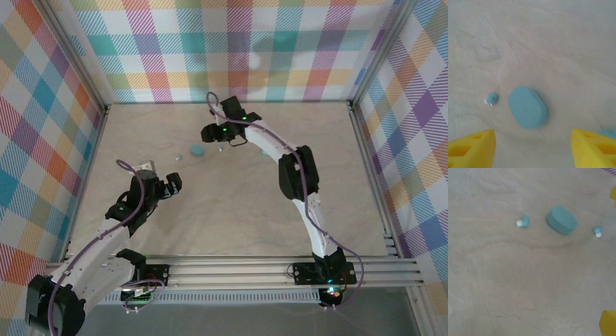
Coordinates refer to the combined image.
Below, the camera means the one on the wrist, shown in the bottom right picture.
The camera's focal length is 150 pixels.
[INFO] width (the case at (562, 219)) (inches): 2.3
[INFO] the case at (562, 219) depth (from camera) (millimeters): 285
